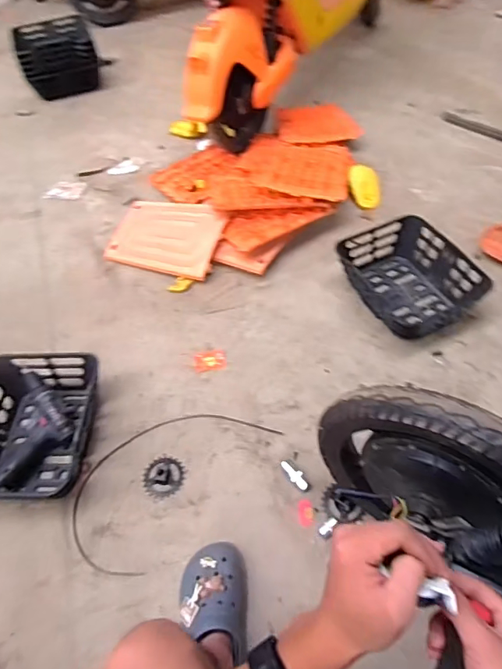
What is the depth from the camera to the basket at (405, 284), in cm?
120.4
